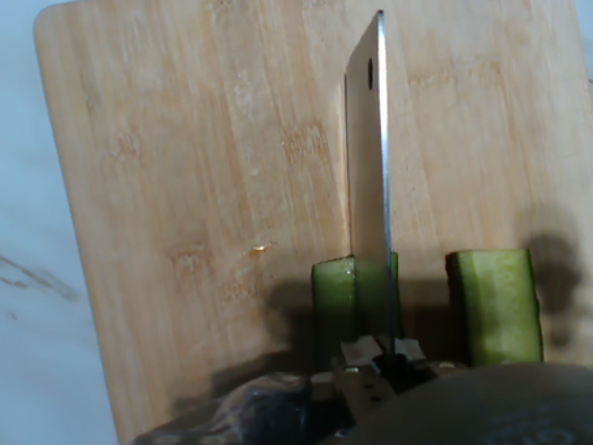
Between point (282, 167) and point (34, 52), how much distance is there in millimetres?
128

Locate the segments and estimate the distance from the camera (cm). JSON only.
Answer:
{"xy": [492, 303], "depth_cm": 24.4}

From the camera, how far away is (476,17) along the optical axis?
0.854ft

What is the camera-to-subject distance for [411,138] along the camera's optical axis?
0.262 meters

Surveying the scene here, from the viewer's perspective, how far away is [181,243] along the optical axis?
259mm

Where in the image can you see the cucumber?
(353, 299)

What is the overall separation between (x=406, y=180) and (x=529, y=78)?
2.71 inches

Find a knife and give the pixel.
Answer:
[368, 182]

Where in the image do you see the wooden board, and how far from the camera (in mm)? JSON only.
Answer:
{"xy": [216, 182], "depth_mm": 259}

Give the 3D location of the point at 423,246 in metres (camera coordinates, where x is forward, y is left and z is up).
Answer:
(0.264, -0.056, -0.011)

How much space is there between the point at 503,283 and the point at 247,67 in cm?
14.2

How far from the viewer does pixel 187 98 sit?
0.845 feet

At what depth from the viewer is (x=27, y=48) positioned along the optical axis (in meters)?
0.270

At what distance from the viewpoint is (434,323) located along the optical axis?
10.42 inches

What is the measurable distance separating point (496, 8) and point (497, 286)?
0.395 ft

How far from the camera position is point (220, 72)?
258 millimetres

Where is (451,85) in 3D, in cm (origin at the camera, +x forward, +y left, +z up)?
(26.1, -6.8, 6.0)

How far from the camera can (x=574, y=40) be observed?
0.859 ft
